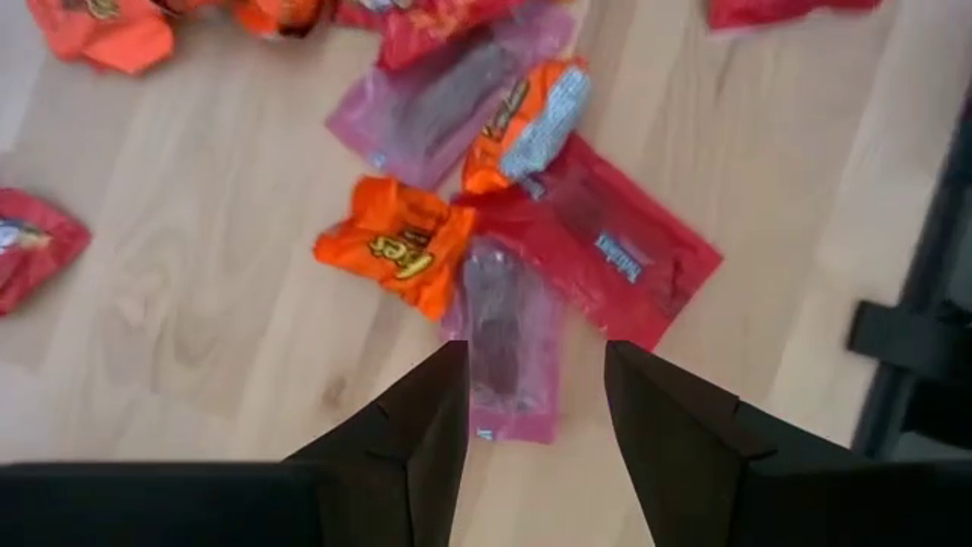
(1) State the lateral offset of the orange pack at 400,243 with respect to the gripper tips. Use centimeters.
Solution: 4.9 cm to the left, more or less.
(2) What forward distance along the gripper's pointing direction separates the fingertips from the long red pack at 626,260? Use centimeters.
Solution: Estimated 11.8 cm.
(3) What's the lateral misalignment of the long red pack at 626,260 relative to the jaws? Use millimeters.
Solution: Approximately 52 mm to the right.
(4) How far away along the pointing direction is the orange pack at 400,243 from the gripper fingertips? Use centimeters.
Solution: 10.6 cm.
